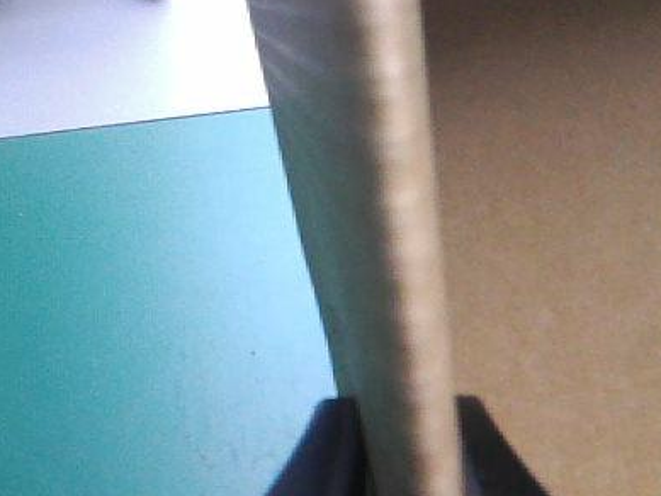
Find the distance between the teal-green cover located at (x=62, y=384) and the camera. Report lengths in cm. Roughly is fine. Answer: roughly 42 centimeters
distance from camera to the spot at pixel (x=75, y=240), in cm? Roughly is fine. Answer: roughly 48 centimeters
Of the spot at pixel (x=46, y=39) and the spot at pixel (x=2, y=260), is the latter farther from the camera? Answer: no
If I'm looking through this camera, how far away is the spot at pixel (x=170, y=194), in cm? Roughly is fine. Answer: roughly 50 centimeters
